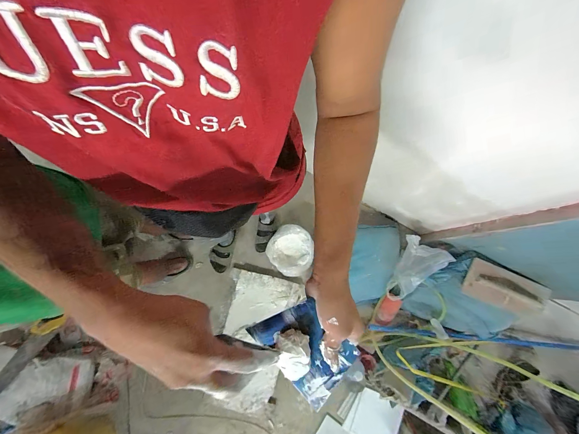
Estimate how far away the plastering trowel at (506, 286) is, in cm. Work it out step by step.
Opposite edges: (466, 273), (545, 305)
Real size: about 34.6 cm
Size in the image = sqrt((545 - 466)^2 + (305 - 273)^2) = 85 px
Focal length: about 250 px
Distance from the camera = focal length * real size / size in the image = 250 * 34.6 / 85 = 101.8 cm
